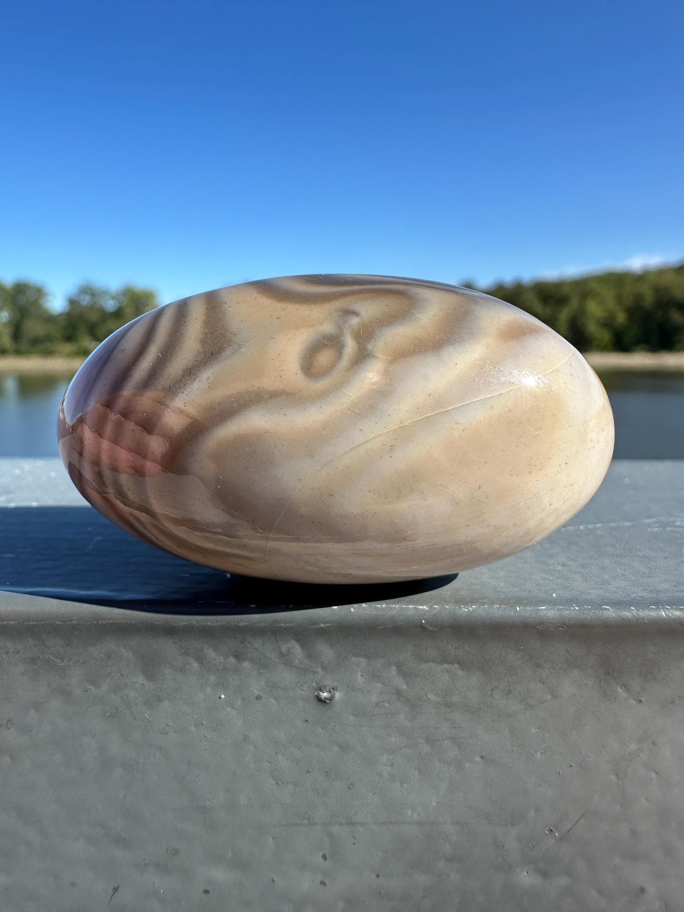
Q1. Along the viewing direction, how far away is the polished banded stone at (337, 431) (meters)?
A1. 0.118 m.

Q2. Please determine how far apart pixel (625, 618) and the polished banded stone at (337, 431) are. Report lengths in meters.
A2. 0.044 m.

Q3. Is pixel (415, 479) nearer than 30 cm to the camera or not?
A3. Yes.

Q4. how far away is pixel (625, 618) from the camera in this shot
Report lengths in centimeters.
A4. 12.5 cm.

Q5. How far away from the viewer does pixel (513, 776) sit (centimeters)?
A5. 12.3 cm.

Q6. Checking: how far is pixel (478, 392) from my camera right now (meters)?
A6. 0.120 m.

